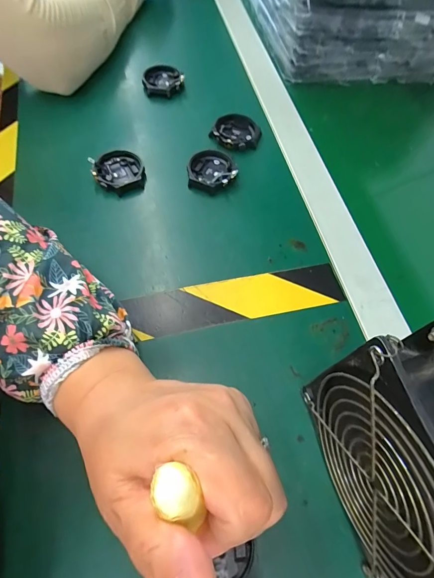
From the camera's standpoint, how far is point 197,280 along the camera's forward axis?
0.287 meters

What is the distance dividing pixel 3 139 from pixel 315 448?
432 mm

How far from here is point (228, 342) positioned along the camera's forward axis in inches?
10.28

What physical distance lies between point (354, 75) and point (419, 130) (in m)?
0.208

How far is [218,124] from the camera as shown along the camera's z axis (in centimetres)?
37.8

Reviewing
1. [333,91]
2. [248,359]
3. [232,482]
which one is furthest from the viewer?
[333,91]

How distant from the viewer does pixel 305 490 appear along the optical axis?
217mm

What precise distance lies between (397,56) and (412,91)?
0.250 feet

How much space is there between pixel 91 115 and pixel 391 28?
0.390 metres

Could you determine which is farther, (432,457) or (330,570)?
(330,570)

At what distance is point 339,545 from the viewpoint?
0.209 meters

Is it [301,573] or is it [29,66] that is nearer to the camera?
[301,573]

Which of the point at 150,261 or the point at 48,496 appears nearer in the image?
the point at 48,496

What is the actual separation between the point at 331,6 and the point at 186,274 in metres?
0.377

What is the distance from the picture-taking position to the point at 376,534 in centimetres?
17.6

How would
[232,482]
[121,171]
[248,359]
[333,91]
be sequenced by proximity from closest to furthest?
1. [232,482]
2. [248,359]
3. [121,171]
4. [333,91]

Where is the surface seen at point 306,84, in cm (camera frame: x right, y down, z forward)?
(12.6, -28.6, 45.9)

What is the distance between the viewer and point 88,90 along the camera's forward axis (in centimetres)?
41.1

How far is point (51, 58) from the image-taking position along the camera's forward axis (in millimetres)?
390

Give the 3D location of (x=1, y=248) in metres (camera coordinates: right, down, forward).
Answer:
(-0.134, -0.025, 0.203)

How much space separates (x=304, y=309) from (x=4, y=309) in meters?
0.218

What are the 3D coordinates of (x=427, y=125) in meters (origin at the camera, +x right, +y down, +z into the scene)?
(0.369, -0.287, 0.574)

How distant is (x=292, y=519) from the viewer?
214mm
